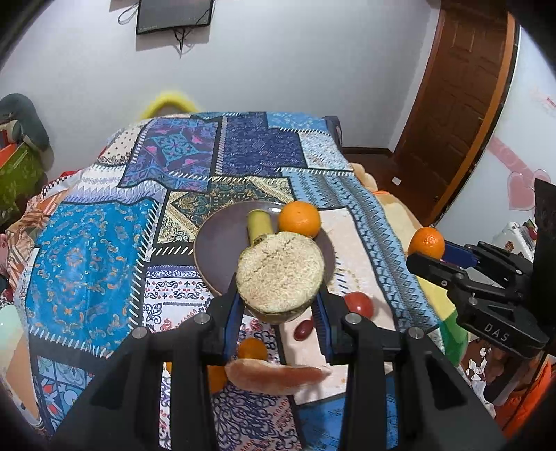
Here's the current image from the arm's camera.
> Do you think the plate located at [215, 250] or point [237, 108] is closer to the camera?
I'd say the plate located at [215, 250].
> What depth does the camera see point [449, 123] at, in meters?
Looks like 1.250 meters.
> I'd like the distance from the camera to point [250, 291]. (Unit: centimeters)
Maybe 9.8 centimeters.
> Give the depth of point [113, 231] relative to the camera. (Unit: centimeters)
Point [113, 231] sits about 25.3 centimeters away.
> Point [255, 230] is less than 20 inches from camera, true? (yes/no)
yes
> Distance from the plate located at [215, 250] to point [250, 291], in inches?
They're about 7.6 inches apart.
